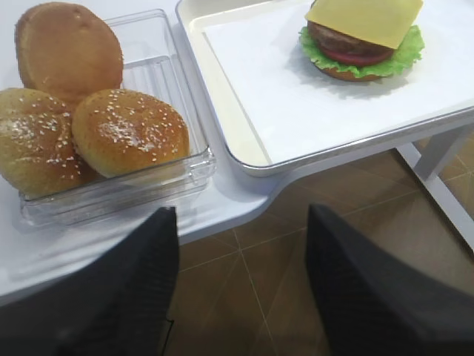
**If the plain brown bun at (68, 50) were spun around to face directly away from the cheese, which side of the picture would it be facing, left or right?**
Left.

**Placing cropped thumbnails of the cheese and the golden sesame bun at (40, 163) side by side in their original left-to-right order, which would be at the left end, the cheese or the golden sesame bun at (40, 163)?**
The golden sesame bun.

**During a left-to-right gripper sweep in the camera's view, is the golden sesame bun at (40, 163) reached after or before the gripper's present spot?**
Before.

